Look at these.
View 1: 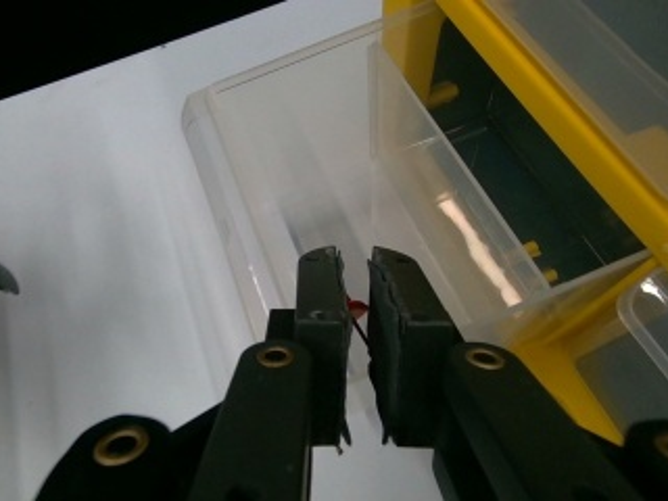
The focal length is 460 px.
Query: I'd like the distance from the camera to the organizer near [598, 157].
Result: Close to 12.7 cm.
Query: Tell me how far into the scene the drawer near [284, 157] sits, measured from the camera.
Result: Looks like 21.5 cm.
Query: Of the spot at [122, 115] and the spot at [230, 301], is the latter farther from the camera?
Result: no
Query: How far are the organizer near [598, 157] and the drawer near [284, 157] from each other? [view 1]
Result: 13.1 cm
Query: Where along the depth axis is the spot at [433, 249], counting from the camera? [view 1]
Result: 24.0 cm from the camera.
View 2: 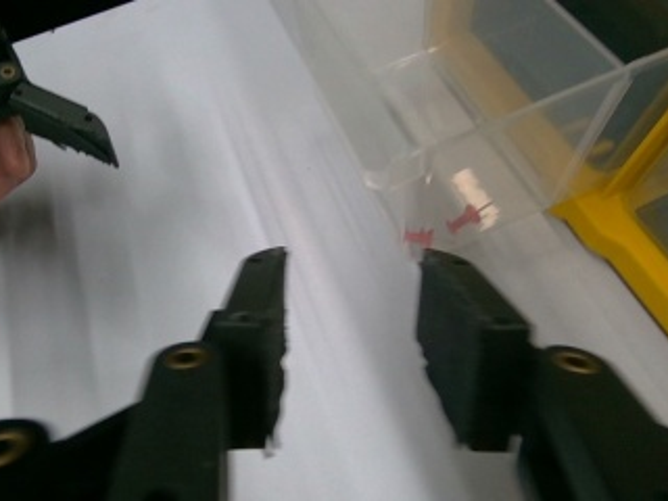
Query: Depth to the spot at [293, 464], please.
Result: It's roughly 18.8 cm from the lens.
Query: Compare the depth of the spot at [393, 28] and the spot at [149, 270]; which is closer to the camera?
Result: Going with the spot at [149, 270].
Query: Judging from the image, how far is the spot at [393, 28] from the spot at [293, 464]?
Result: It's about 26.7 cm.
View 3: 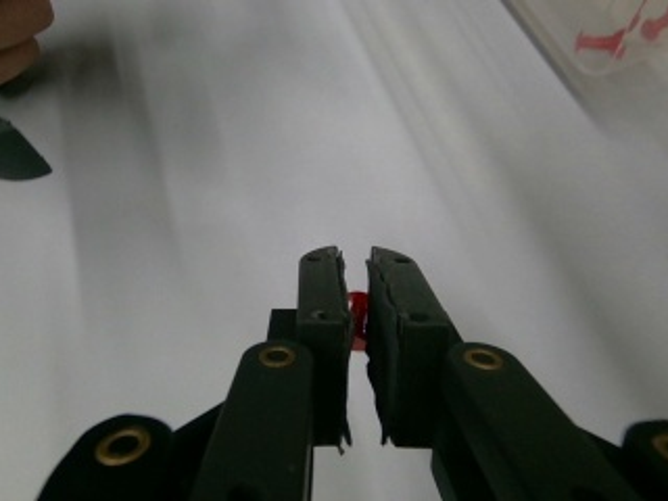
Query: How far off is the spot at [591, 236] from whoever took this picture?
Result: Around 16.0 cm.
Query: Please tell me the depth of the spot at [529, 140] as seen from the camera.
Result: Roughly 17.7 cm from the viewpoint.
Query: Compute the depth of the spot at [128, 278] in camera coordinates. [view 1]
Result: I'd say 24.8 cm.
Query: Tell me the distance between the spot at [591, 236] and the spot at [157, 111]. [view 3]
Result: Around 18.4 cm, point to point.
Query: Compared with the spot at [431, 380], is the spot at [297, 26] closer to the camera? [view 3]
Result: no
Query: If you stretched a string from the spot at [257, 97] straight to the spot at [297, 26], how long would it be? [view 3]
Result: It comes to 4.5 cm.
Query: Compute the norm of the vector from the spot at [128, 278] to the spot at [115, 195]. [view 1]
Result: My estimate is 6.0 cm.
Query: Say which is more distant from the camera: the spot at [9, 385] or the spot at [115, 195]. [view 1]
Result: Farther: the spot at [115, 195]
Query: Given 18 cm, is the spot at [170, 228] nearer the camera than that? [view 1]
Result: no
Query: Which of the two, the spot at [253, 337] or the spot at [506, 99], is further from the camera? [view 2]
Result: My answer is the spot at [506, 99].
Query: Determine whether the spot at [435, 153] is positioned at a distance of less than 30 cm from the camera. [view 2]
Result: yes
